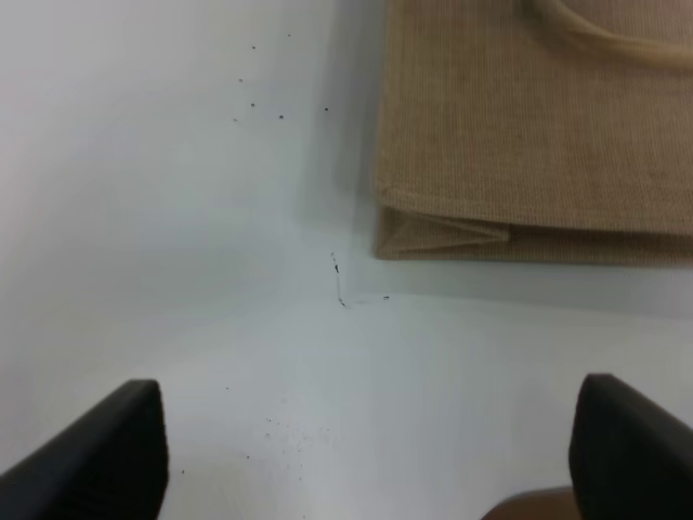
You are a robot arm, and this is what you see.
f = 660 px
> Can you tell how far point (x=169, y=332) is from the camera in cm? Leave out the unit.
39.3
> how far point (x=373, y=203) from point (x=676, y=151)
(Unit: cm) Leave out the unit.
18.6
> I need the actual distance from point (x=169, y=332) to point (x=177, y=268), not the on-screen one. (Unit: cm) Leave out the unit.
4.4
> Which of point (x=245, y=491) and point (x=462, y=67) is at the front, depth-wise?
point (x=245, y=491)
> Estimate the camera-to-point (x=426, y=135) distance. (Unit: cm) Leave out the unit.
39.1
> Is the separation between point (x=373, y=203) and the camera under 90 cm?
yes
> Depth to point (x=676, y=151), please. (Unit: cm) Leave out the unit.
39.0
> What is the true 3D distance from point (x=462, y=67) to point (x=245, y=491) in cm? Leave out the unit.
28.4
